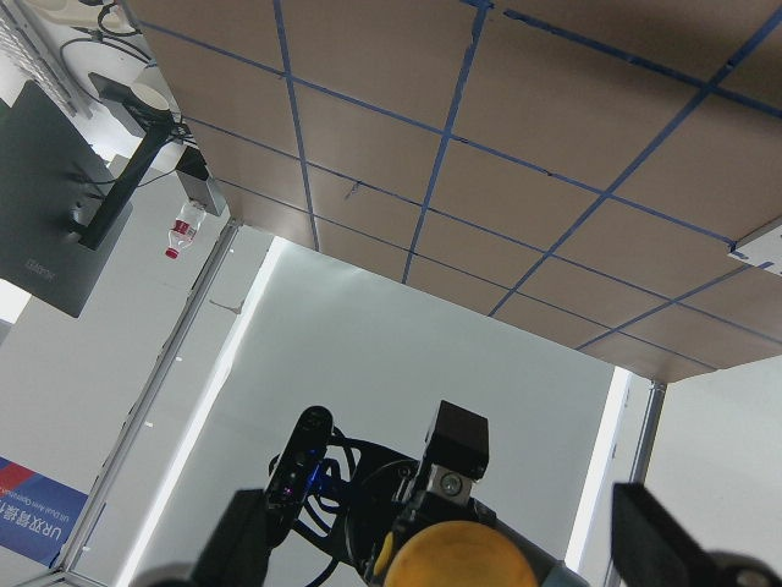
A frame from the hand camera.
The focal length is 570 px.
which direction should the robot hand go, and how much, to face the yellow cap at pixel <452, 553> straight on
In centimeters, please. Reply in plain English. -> 0.4 centimetres to the right and 1.3 centimetres down in the gripper frame.
